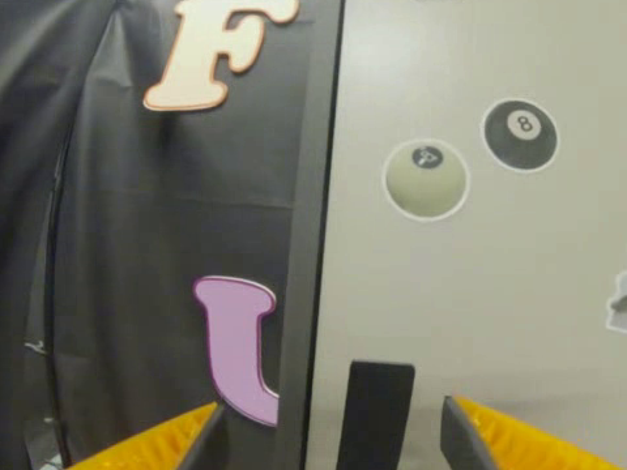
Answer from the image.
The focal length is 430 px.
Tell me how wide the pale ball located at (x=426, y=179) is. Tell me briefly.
That'd be about 4.3 centimetres.

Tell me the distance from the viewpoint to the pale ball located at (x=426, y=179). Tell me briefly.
Maybe 21.7 centimetres.

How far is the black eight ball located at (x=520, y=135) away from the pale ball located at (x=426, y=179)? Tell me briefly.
It's about 6.2 centimetres.

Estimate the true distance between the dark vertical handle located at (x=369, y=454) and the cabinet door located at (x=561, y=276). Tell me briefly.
Estimated: 15.0 centimetres.

